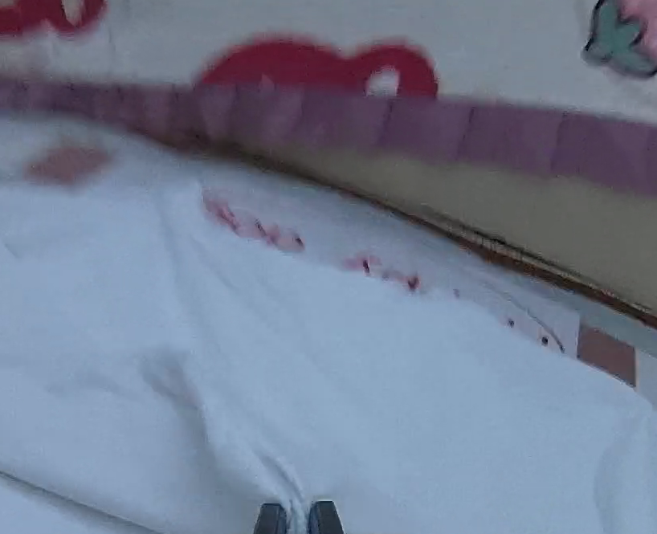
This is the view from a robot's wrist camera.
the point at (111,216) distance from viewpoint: 0.375 m.
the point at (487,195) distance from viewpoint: 0.457 m.
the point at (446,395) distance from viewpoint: 0.277 m.
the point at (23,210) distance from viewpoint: 0.376 m.
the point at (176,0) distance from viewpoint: 0.481 m.
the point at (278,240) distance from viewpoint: 0.379 m.
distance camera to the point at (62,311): 0.300 m.
